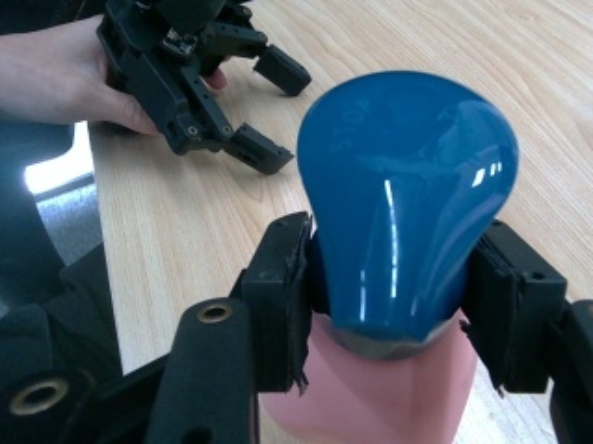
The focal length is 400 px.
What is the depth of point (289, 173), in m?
0.28
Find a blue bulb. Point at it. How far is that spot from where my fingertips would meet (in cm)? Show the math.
Where the fingertips would meet: pixel (380, 251), depth ≈ 11.2 cm
Blue bulb: pixel (408, 153), depth ≈ 7.4 cm
Forward = object depth - fingertip depth = 7.4 - 11.2 = -3.8 cm
Right of the fingertips ≈ 0.2 cm
Down from the fingertips ≈ -2.1 cm
Straight-line distance = sqrt(forward^2 + right^2 + down^2) = sqrt((-3.8)^2 + 0.2^2 + (-2.1)^2) = 4.3 cm
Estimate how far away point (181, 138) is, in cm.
22.4
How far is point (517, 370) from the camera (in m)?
0.08
